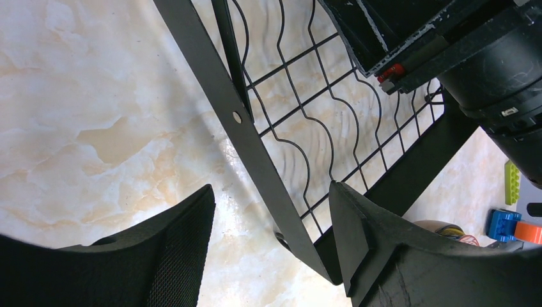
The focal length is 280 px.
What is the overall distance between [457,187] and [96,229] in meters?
0.509

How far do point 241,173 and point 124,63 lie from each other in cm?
12.0

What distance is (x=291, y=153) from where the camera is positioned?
26.8 centimetres

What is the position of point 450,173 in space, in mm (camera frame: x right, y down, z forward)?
(280, 31, 440)

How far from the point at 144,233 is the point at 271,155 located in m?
0.181

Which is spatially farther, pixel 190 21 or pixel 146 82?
pixel 146 82

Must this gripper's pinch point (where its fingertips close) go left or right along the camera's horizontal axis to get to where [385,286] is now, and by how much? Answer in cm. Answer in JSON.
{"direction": "right", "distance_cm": 3.1}

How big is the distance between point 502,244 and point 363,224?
674mm

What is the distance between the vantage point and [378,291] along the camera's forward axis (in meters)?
0.083

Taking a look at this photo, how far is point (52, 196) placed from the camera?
6.81 inches

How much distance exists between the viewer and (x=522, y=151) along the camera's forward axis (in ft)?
0.530

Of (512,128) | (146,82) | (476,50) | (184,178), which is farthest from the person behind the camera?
(184,178)

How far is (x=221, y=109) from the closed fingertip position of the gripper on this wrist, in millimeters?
81

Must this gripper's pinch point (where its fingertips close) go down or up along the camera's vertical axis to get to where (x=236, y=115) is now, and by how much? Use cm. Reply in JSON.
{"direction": "up", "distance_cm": 4.3}

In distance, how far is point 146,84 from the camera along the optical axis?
0.192 m

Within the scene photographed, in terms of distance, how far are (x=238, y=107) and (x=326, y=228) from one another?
194 millimetres

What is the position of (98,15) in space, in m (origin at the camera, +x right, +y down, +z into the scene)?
(-0.111, -0.087, 0.172)

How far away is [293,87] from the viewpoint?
25.7cm

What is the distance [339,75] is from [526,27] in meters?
0.162

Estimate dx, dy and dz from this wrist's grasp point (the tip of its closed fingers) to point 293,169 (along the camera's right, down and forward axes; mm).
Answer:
(17, -4, 121)

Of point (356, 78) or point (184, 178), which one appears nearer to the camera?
point (184, 178)

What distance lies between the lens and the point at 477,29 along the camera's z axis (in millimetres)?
130

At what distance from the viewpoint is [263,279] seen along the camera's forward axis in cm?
27.1

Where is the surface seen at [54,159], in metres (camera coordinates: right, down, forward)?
(-0.139, 0.004, 0.171)

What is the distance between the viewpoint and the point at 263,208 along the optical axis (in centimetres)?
26.0

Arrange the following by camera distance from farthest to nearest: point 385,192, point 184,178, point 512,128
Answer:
1. point 385,192
2. point 184,178
3. point 512,128

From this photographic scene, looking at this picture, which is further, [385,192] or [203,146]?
[385,192]
